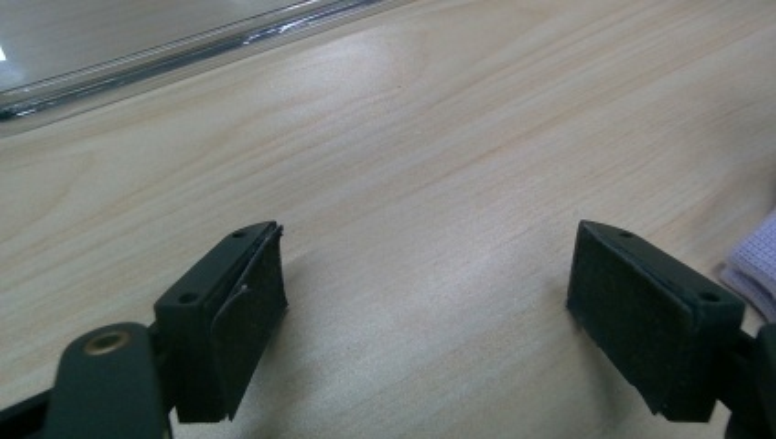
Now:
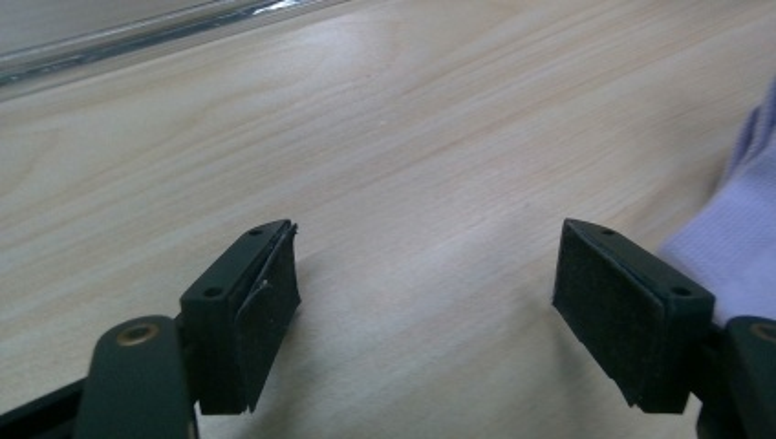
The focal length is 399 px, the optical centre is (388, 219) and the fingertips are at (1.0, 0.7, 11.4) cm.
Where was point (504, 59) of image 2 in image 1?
[539, 63]
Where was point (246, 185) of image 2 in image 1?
[280, 200]
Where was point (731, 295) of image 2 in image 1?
out of view
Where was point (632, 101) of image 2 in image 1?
[678, 100]
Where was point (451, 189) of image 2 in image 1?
[493, 198]
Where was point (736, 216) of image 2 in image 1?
out of view
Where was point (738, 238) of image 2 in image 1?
out of view
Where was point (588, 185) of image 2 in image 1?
[640, 189]
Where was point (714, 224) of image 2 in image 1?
out of view
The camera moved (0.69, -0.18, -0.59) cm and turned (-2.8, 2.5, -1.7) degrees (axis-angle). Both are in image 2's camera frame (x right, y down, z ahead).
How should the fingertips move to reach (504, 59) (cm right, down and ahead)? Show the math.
In image 1: (539, 63)
Lens distortion: small
With the camera's turn undone = (539, 63) rotated by (2.8, -2.5, 1.7) degrees = (527, 47)
Disparity in x = 527 − 504 = 23 px
Pixels from centre = 527 − 388 = 139 px
Depth = (focal length × move right − pixels from centre × move ahead) / disparity = (399 × 0.69 − 139 × (-0.59)) / 23 = (275.31 − (-82.01)) / 23 = 357.32 / 23 = 15.5 cm
Right of the camera = (x − centre x) × depth / focal length = (504 − 388) × 15.5 / 399 = 4.5 cm
Down from the camera = (y − centre y) × depth / focal length = (59 − 219) × 15.5 / 399 = -6.2 cm
Offset = (right, down, depth) − fingertips = (4.5, -6.2, 15.5) − (1.0, 0.7, 11.4) = (3.5, -6.9, 4.1) cm
Between the fingers? no
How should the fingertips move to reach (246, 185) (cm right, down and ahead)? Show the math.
In image 1: (280, 200)
Lens distortion: small
With the camera's turn undone = (280, 200) rotated by (2.8, -2.5, 1.7) degrees = (262, 177)
Disparity in x = 262 − 246 = 16 px
Pixels from centre = 262 − 388 = -126 px
Depth = (focal length × move right − pixels from centre × move ahead) / disparity = (399 × 0.69 − (-126) × (-0.59)) / 16 = (275.31 − 74.34) / 16 = 200.97 / 16 = 12.6 cm
Right of the camera = (x − centre x) × depth / focal length = (246 − 388) × 12.6 / 399 = -4.5 cm
Down from the camera = (y − centre y) × depth / focal length = (185 − 219) × 12.6 / 399 = -1.1 cm
Offset = (right, down, depth) − fingertips = (-4.5, -1.1, 12.6) − (1.0, 0.7, 11.4) = (-5.5, -1.8, 1.2) cm
Between the fingers? no
